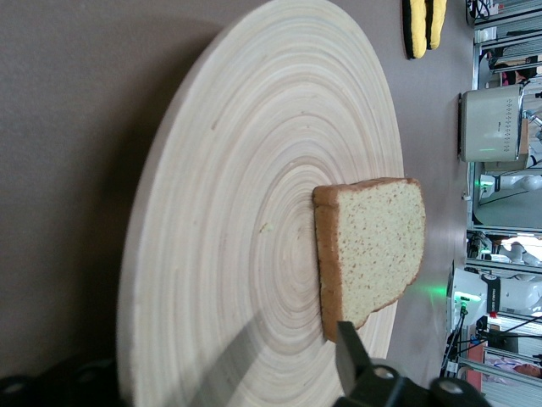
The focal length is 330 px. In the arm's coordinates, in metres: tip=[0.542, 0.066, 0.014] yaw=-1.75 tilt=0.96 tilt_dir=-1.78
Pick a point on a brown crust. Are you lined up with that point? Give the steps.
Brown crust: pixel (324, 195)
Spot straight below the gripper: (253, 331)
Offset right in the image ≈ 0.065 m
Offset up in the image ≈ 0.064 m
Image right, in the arm's axes = (cos(yaw), sin(yaw)) = (cos(-1.75), sin(-1.75)) = (-0.178, -0.984)
Image up, in the arm's axes = (-sin(yaw), cos(yaw)) = (0.984, -0.178)
Move = offset right × image right + offset up × image up = 0.065 × (-0.178, -0.984) + 0.064 × (0.984, -0.178) = (0.051, -0.075) m
Target = tip + move = (0.542, 0.066) + (0.051, -0.075) = (0.593, -0.009) m
Length of the move = √(0.051² + (-0.075)²) = 0.091 m
Lined up (within 0.02 m)? 0.091 ≥ 0.02, so no
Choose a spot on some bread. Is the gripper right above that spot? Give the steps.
Bread: pixel (369, 222)
Spot straight below the gripper: (253, 331)
Offset right in the image ≈ 0.109 m
Offset up in the image ≈ 0.041 m
Image right, in the arm's axes = (cos(yaw), sin(yaw)) = (cos(-1.75), sin(-1.75)) = (-0.178, -0.984)
Image up, in the arm's axes = (-sin(yaw), cos(yaw)) = (0.984, -0.178)
Move = offset right × image right + offset up × image up = 0.109 × (-0.178, -0.984) + 0.041 × (0.984, -0.178) = (0.021, -0.115) m
Target = tip + move = (0.542, 0.066) + (0.021, -0.115) = (0.563, -0.049) m
Length of the move = √(0.021² + (-0.115)²) = 0.117 m
Lined up (within 0.02 m)? 0.117 ≥ 0.02, so no
